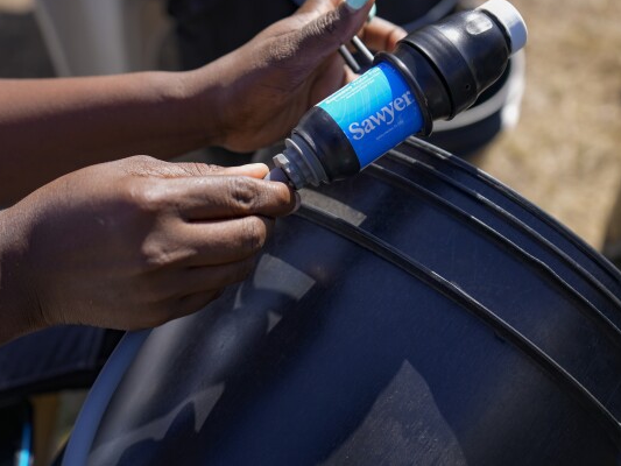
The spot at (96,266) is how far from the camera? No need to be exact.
21 in.
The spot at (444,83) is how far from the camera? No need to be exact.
23 in.
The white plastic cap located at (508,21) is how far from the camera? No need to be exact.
24 in.
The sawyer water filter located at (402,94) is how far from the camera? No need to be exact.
23 in.
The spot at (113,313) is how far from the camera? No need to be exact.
22 in.
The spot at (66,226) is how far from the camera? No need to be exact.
21 in.
